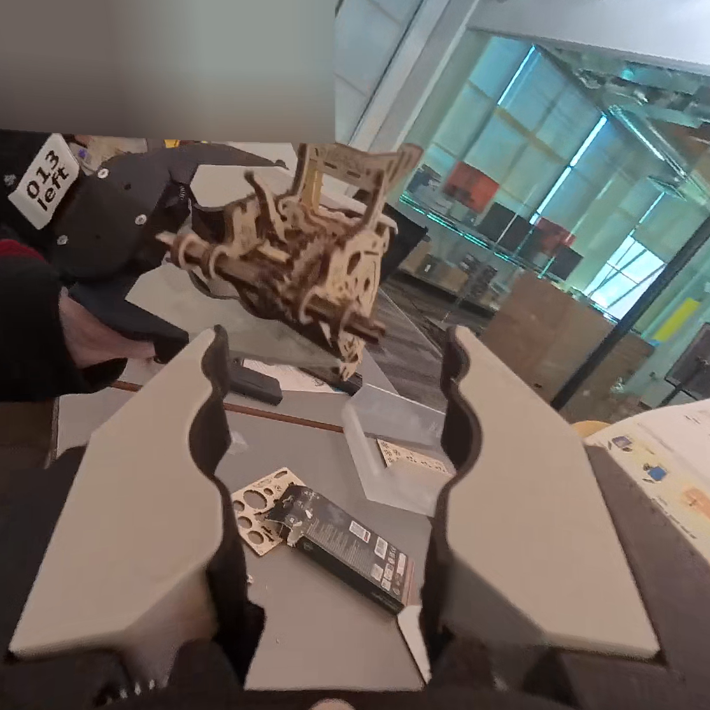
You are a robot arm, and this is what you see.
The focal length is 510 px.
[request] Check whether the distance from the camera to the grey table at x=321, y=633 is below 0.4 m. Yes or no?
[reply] no
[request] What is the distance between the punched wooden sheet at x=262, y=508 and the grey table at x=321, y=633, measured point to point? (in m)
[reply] 0.178
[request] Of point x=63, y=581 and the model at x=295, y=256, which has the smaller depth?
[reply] point x=63, y=581
